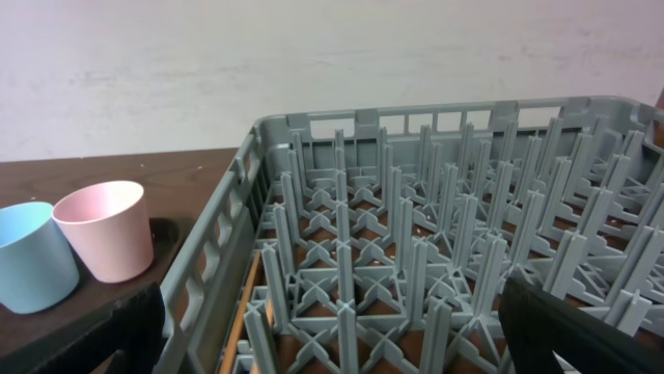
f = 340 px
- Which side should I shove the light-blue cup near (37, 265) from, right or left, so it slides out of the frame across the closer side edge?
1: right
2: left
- 1
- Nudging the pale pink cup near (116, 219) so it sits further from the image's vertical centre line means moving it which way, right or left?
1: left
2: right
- 1
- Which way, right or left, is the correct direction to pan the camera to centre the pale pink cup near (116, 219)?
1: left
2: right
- 1
